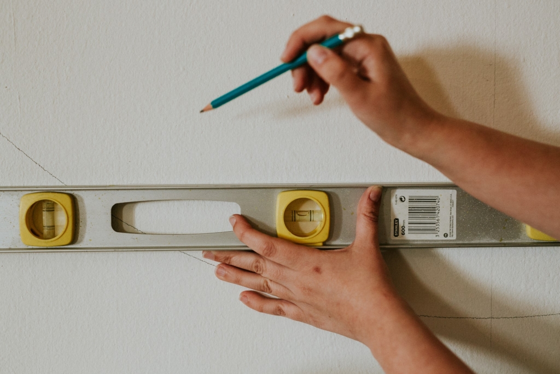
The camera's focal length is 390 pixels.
the white sticker label at (423, 214) grip opening: 0.059 metres.
the yellow vial housing at (46, 219) real width: 0.049 metres.
the handle cutout at (173, 217) length estimate: 0.120 metres.
